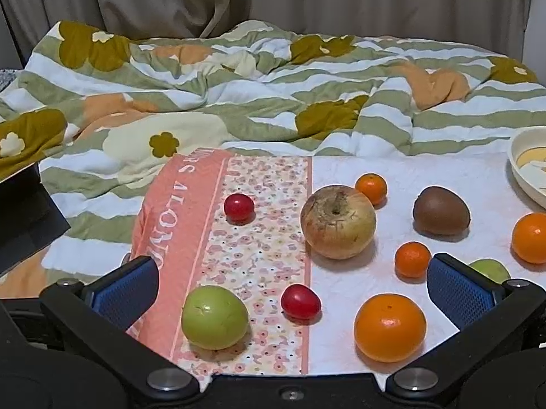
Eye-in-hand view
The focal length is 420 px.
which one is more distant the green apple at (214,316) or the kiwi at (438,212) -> the kiwi
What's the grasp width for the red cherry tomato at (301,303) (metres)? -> 0.035m
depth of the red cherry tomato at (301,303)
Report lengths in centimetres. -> 34.3cm
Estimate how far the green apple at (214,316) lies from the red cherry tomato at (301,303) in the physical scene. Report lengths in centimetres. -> 7.7cm
